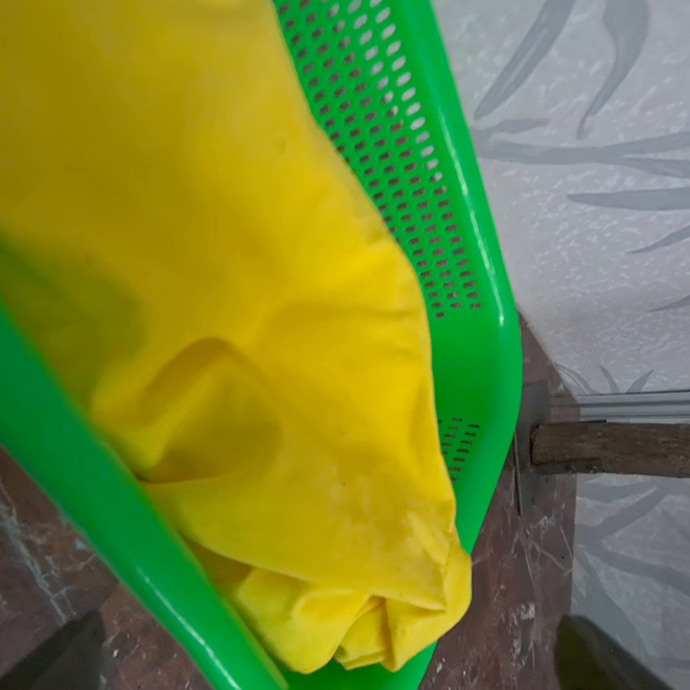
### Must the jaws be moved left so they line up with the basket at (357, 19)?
No.

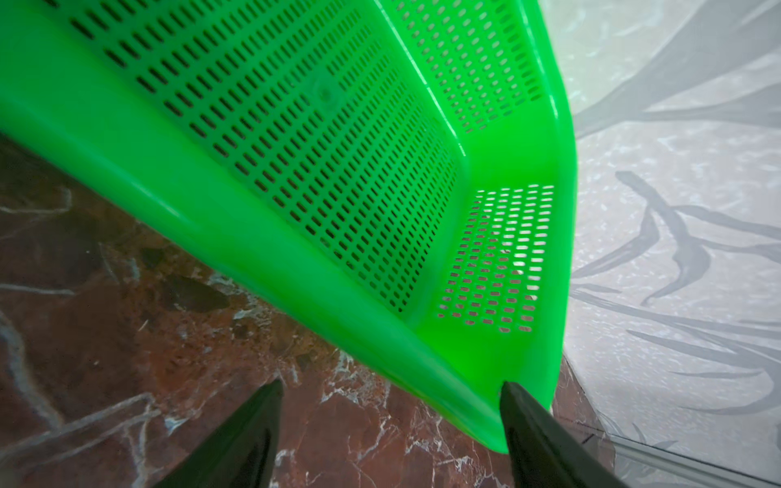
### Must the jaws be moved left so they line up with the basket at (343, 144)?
Yes.

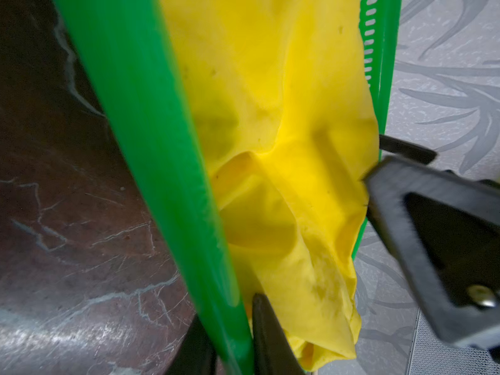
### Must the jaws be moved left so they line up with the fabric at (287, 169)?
No.

